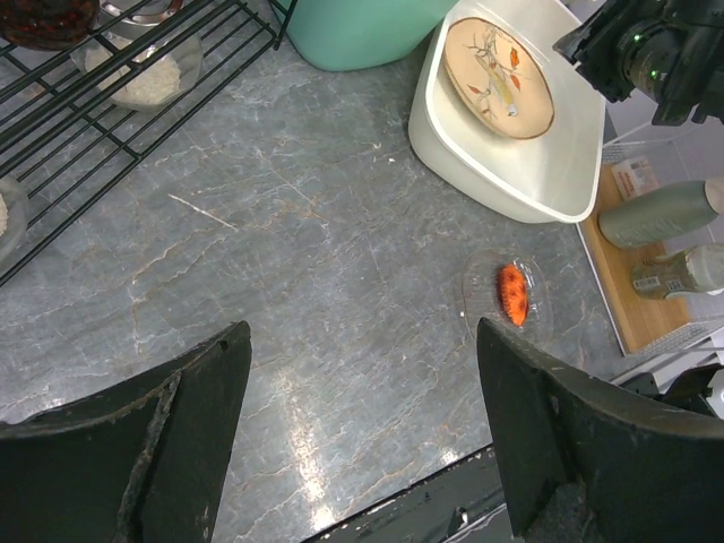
Against the orange scrap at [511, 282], is the red-lidded jar positioned right or left in this shot?
Left.
Depth from the camera, the red-lidded jar as reference: is the orange scrap farther or closer?
Farther.
Toward the red-lidded jar, does the orange scrap need to move up or down in the image?
Up.
